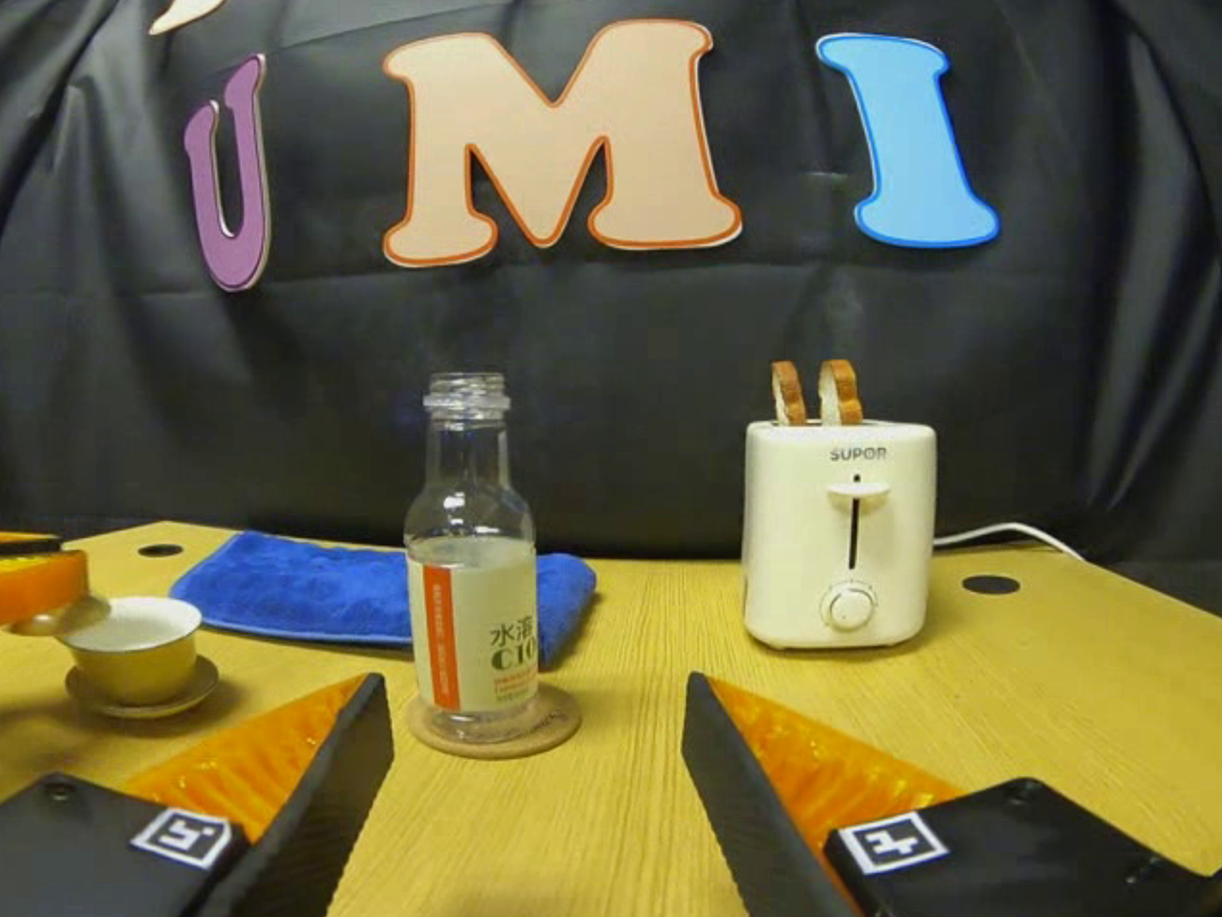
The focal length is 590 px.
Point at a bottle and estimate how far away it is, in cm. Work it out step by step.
Position in the image: (465, 527)
Edges: (408, 561), (535, 552)
Apparent size = √((535 - 408)² + (561 - 552)²) = 127 px
Physical size ≈ 5.8 cm
Distance from the camera = focal length · physical size / apparent size = 590 · 5.8 / 127 = 26.9 cm
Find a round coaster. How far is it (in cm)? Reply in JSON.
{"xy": [560, 725], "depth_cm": 26.7}
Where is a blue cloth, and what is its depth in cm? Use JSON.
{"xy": [277, 585], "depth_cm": 41.8}
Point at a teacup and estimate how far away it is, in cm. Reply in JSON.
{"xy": [133, 648], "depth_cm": 21.6}
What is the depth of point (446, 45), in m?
0.490
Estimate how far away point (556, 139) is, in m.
0.509
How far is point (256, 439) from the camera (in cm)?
64.3
